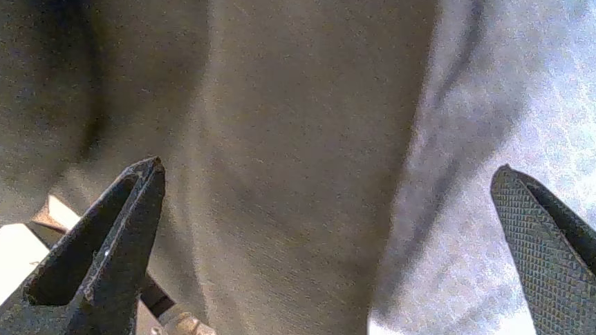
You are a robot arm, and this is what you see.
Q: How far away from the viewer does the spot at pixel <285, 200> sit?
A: 13.7 centimeters
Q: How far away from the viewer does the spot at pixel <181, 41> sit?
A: 16.4 centimeters
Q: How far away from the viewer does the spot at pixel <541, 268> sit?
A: 9.3 centimeters
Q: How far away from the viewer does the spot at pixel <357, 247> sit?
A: 13.5 centimeters
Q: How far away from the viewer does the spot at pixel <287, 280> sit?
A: 14.4 centimeters
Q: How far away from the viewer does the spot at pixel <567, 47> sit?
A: 13.1 centimeters
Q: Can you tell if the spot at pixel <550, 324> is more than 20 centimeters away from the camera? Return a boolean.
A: False
